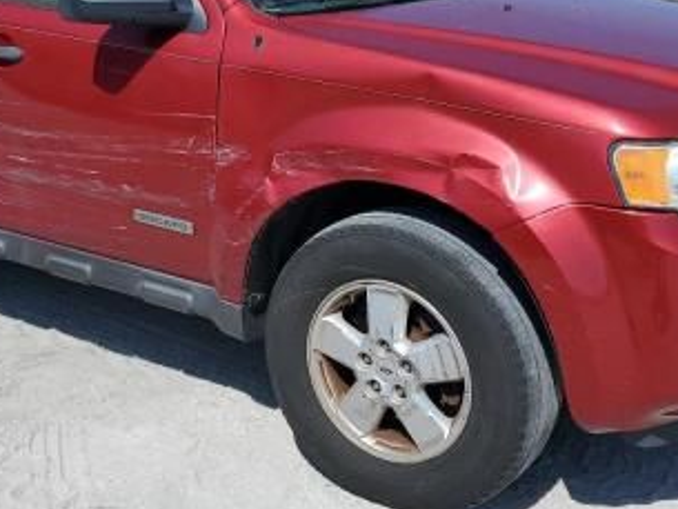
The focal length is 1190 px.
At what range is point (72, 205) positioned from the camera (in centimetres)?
386

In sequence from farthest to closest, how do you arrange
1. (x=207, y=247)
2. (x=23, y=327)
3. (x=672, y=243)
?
(x=23, y=327) > (x=207, y=247) > (x=672, y=243)

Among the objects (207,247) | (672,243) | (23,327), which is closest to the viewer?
(672,243)

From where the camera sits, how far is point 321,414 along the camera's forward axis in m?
3.42

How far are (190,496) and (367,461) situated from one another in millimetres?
527

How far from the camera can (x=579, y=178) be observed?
2844mm

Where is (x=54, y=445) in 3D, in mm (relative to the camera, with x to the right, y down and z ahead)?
(-889, 596, 3724)

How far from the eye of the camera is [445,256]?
3.02 metres

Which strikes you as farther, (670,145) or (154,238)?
(154,238)

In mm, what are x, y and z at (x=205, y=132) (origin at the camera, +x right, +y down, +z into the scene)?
(-390, -357, 3444)

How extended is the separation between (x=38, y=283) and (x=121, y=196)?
63.5 inches

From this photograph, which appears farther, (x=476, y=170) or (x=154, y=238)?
(x=154, y=238)

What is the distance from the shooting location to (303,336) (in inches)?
133

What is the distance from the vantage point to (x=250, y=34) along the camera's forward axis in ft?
11.0

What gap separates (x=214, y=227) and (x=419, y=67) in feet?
2.75

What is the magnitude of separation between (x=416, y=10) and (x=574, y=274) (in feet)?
3.49

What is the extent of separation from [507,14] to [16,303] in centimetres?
250

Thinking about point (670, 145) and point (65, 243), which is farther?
point (65, 243)

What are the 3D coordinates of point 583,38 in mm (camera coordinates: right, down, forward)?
(667, -589, 3243)

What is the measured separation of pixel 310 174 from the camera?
127 inches

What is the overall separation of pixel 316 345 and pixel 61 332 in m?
1.62

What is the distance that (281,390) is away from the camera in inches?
138

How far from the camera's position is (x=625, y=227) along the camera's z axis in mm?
2832
